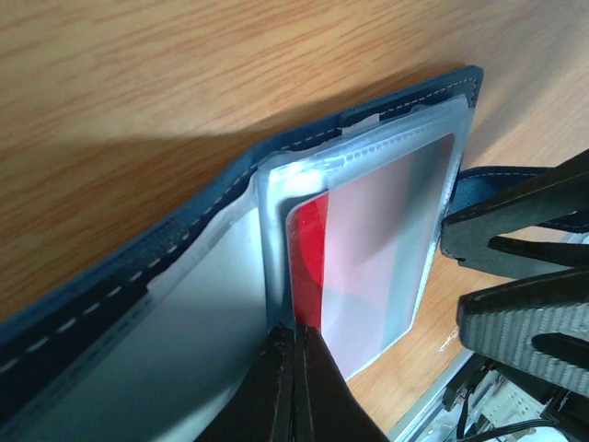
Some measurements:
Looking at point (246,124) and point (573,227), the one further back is point (573,227).
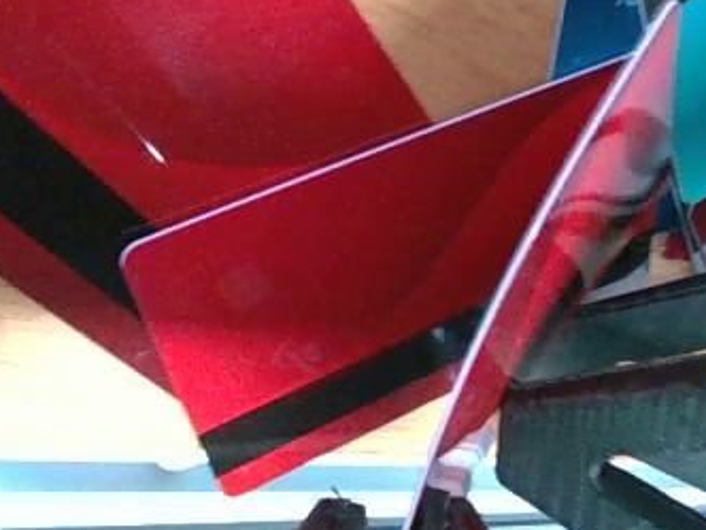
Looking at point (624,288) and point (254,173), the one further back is point (624,288).
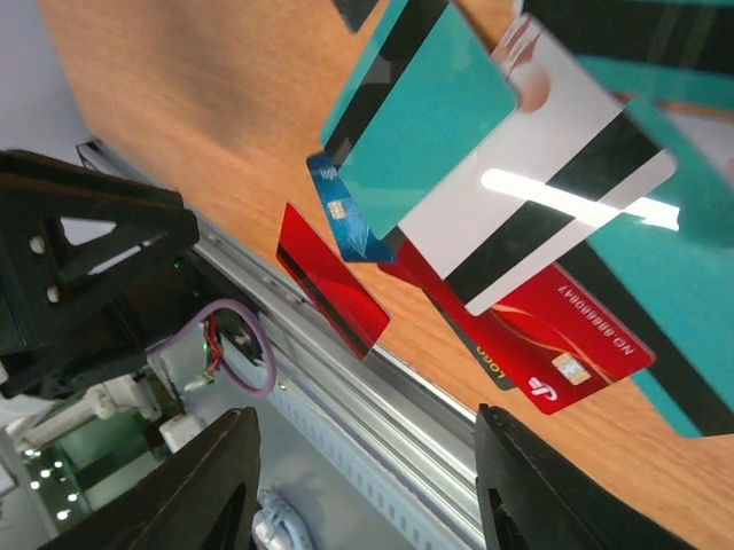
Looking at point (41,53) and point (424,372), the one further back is point (41,53).
